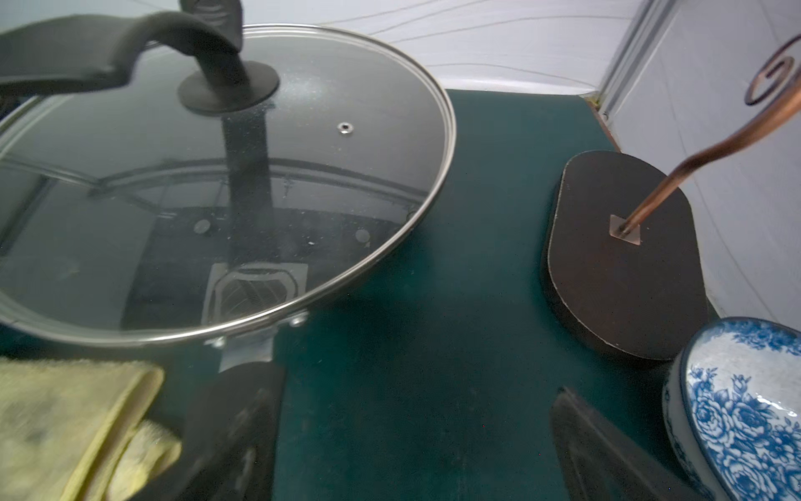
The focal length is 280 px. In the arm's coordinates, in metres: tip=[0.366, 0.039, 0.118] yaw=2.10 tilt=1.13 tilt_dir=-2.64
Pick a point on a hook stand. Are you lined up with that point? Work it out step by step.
Hook stand: pixel (615, 282)
Spot straight below the gripper: (399, 441)
Offset right in the picture: about 0.167 m
Offset up in the picture: about 0.098 m
Picture right, in the arm's axes = (cos(yaw), sin(yaw)) = (cos(2.10), sin(2.10)) = (-0.505, 0.863)
Picture up, in the arm's axes = (-sin(yaw), cos(yaw)) = (-0.863, -0.505)
Move = offset right * picture right + offset up * picture up = 0.167 * (-0.505, 0.863) + 0.098 * (-0.863, -0.505) = (-0.169, 0.095) m
New position = tip + move = (0.366, 0.039) + (-0.169, 0.095) = (0.197, 0.134) m
Length of the move = sqrt((-0.169)^2 + 0.095^2) = 0.194 m
Lined up (within 0.02 m)? 0.194 >= 0.02, so no
